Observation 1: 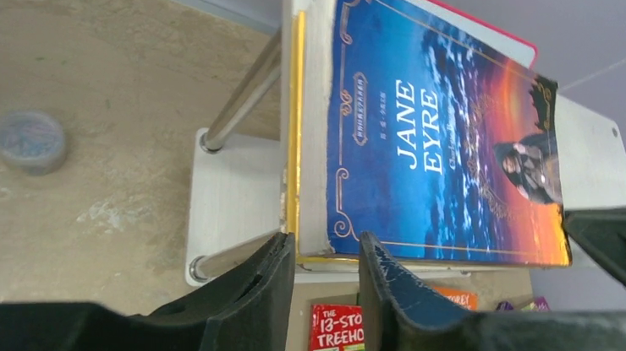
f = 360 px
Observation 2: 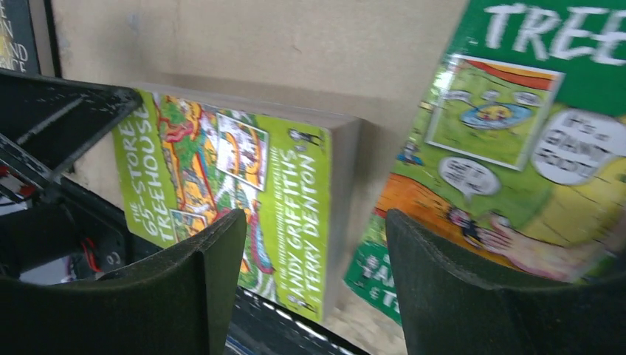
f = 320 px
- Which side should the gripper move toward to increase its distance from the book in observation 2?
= right
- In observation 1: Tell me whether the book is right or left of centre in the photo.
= right
